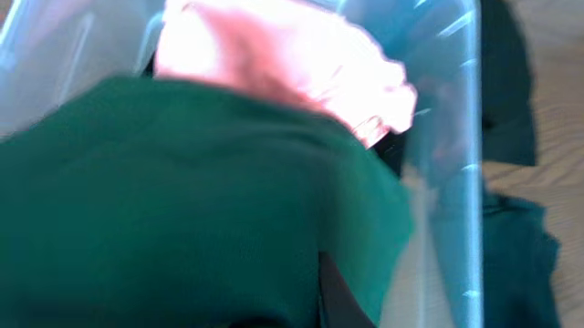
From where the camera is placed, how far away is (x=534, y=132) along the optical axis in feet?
1.233

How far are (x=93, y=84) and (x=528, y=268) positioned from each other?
43.6 centimetres

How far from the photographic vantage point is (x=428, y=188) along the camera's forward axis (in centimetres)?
21.9

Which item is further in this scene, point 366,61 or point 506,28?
point 506,28

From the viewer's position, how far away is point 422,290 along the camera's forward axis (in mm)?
208

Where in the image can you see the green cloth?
(183,200)

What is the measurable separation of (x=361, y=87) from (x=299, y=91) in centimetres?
5.0

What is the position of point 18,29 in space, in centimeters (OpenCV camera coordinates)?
(-12.9, -6.3, 13.8)

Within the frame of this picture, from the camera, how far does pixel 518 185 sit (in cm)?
36.4

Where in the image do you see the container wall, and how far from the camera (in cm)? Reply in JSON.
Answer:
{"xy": [456, 137], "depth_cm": 20.9}

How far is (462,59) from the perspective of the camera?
8.71 inches

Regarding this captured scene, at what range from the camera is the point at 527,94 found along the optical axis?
37.6cm

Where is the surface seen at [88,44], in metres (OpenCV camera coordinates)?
(-0.130, -0.076, 0.186)

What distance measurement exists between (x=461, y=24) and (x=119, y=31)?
265mm

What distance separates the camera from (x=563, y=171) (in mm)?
395

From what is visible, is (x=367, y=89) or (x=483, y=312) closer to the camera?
(x=367, y=89)

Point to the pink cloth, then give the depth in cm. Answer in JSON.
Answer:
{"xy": [284, 64], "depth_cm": 21.3}

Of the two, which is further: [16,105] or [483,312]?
[483,312]

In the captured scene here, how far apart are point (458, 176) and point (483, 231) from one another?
0.147 metres

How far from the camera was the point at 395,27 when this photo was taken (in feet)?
0.899
